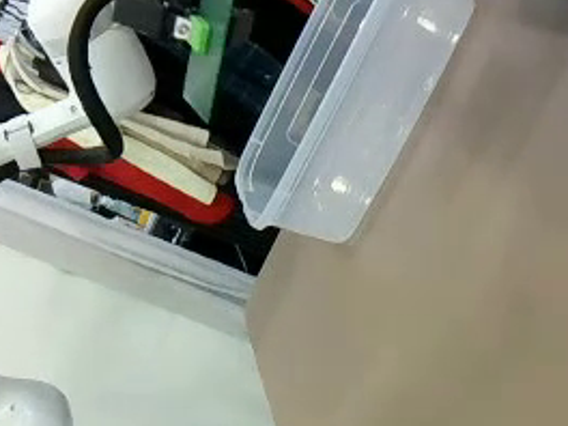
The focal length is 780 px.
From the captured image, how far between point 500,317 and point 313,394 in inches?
10.82

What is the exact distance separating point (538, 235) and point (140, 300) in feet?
5.403

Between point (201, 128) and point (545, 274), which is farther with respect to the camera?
point (201, 128)

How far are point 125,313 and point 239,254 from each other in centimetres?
64.8

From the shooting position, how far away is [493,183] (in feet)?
1.948

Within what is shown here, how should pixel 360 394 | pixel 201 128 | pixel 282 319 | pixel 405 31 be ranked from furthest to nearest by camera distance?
pixel 201 128
pixel 282 319
pixel 405 31
pixel 360 394

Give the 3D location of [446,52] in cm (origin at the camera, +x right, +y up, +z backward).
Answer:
(16.0, 15.9, -74.7)

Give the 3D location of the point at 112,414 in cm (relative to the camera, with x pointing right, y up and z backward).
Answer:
(-47.8, -56.0, -209.1)

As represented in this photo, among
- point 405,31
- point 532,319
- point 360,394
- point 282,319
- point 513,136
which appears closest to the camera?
point 532,319

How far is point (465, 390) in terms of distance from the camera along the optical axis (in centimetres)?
51.7

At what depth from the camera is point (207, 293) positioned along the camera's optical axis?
226.3cm

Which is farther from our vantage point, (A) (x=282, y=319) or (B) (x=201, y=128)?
(B) (x=201, y=128)

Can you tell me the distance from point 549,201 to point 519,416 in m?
0.151

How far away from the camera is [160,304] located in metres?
2.087

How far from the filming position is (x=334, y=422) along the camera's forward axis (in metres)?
0.673

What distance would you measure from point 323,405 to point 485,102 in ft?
1.027

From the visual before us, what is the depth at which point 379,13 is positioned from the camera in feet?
2.308

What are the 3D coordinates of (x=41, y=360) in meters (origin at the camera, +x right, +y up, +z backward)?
(-0.656, -0.395, -2.015)

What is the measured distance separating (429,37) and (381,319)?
0.274 metres

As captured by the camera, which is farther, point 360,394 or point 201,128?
point 201,128

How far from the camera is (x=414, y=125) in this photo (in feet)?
2.521

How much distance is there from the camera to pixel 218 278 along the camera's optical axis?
2378mm

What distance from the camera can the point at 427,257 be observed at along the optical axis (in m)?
0.647
